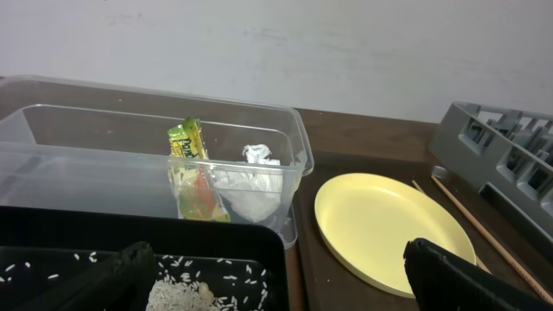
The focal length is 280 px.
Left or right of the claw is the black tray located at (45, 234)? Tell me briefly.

Confirmed: left.

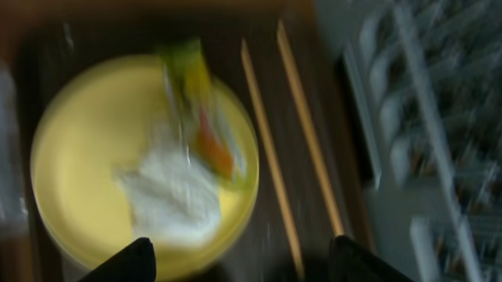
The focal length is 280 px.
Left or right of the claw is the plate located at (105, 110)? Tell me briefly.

Confirmed: left.

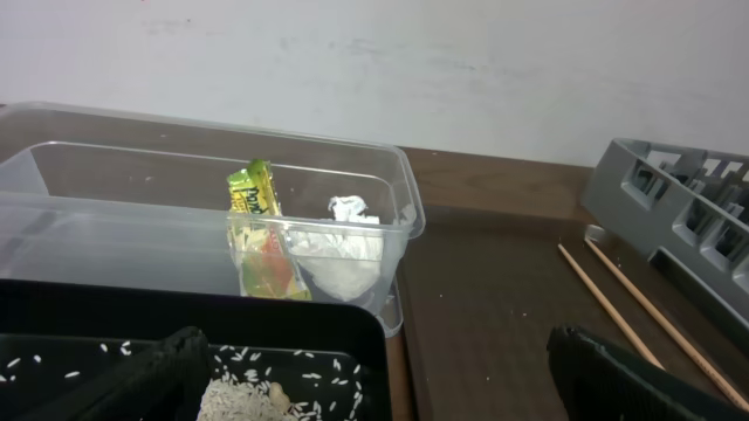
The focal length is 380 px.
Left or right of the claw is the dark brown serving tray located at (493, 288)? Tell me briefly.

Confirmed: right.

